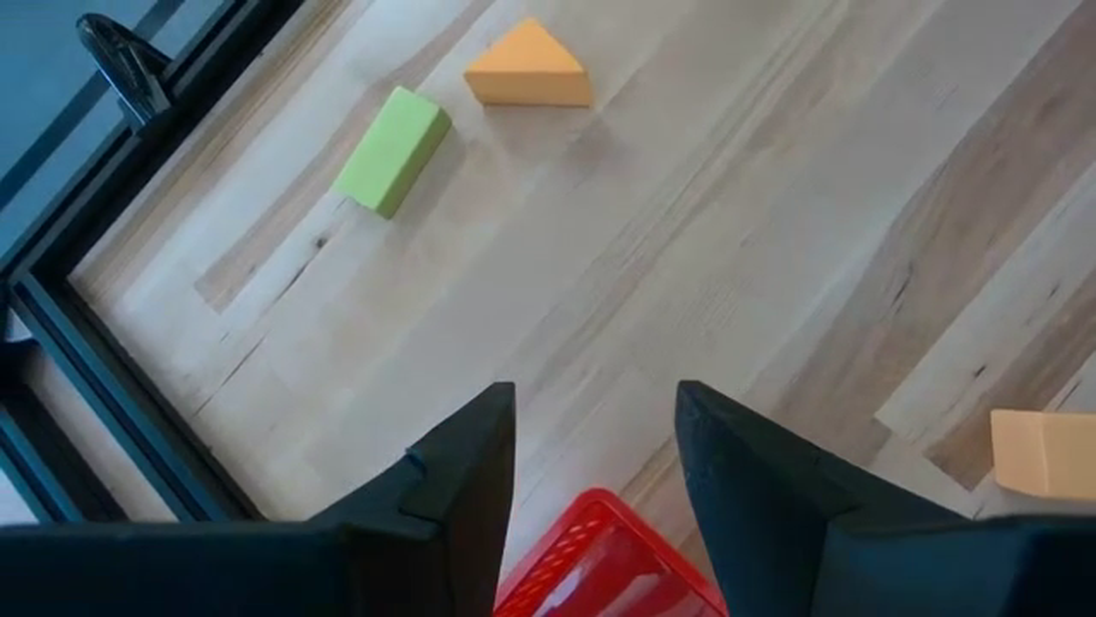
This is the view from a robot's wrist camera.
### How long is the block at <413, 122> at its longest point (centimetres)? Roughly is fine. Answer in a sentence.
The overall length of the block at <413, 122> works out to 6 centimetres.

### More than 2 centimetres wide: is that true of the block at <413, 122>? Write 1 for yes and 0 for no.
1

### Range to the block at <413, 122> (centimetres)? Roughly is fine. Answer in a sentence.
The depth of the block at <413, 122> is 28 centimetres.

